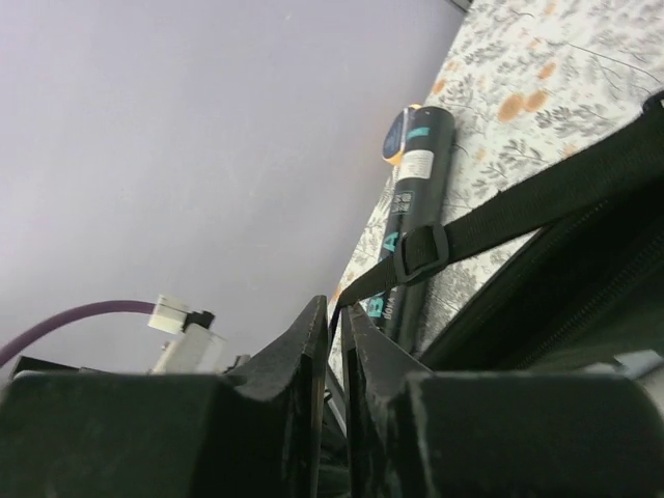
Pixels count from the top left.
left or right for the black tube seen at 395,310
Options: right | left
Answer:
right
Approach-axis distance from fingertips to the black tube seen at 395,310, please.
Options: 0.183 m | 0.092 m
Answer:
0.183 m
